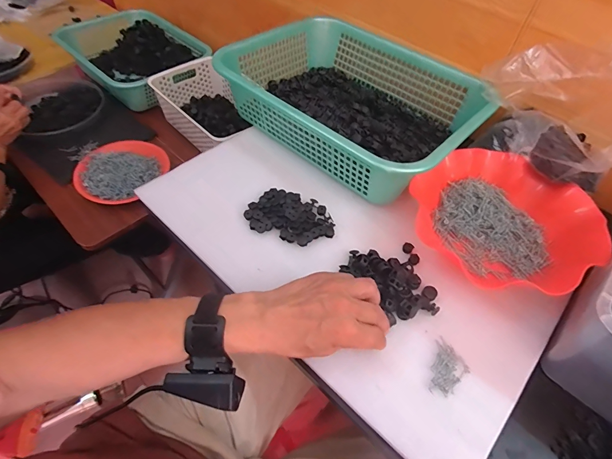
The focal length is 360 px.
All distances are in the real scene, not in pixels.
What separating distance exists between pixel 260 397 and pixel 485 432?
0.28 meters

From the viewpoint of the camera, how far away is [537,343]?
39.2 cm

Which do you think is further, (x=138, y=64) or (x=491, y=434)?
(x=138, y=64)

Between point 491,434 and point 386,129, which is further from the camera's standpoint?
point 386,129

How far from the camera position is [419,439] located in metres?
0.34

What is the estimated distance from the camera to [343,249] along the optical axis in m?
0.46

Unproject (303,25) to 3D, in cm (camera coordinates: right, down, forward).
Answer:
(-0.4, -38.5, 67.1)

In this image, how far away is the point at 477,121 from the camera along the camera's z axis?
0.49m

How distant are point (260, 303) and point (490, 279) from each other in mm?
282

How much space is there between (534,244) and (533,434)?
0.23 m

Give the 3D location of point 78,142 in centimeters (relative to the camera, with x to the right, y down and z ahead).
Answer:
(-53.7, -20.5, 84.2)

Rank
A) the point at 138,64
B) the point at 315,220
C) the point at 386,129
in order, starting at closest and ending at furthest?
the point at 315,220, the point at 386,129, the point at 138,64

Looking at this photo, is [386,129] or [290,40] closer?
[386,129]

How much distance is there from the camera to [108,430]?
0.42 m

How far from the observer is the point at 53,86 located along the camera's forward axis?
95.5 centimetres

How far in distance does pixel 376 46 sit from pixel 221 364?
0.60m

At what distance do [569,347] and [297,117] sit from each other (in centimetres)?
40.9

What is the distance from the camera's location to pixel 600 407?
0.36 m

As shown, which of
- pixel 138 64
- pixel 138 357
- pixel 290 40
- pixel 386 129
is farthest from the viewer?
pixel 138 64

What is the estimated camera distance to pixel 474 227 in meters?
0.48

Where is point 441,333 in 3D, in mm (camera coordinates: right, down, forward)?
(154, 118, 403)

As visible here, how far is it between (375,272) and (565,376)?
8.68 inches

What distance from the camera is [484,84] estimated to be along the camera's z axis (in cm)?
53.4
